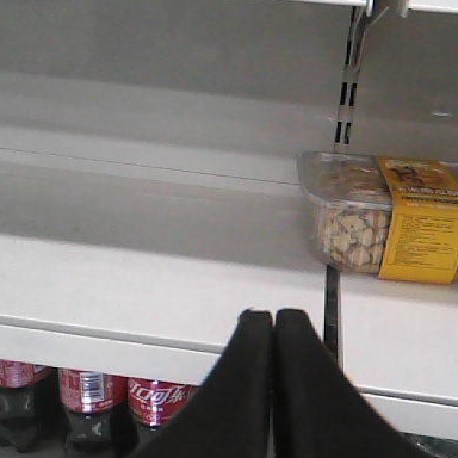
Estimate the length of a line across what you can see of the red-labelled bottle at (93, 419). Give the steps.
Actual size ≈ 6.8 cm
Edge pixels: (67, 422), (129, 417)
Apparent size = √((129 − 67)² + (422 − 417)²) = 62 px
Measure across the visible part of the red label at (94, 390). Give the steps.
Actual size ≈ 7.1 cm
Edge pixels: (60, 390), (125, 390)
Apparent size = 125 − 60 = 65 px
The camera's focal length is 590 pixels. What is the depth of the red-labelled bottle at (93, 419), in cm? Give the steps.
Distance = focal length × actual size / apparent size = 590 × 6.8 / 62 = 64.7 cm
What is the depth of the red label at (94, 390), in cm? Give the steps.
Distance = focal length × actual size / apparent size = 590 × 7.1 / 65 = 64.4 cm
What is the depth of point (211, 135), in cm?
76.6
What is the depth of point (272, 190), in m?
0.78
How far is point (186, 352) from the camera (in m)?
0.46
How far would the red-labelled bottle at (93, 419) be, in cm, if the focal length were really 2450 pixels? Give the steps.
Distance = focal length × actual size / apparent size = 2450 × 6.8 / 62 = 268.7 cm
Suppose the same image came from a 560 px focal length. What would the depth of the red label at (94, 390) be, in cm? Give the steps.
Distance = focal length × actual size / apparent size = 560 × 7.1 / 65 = 61.2 cm
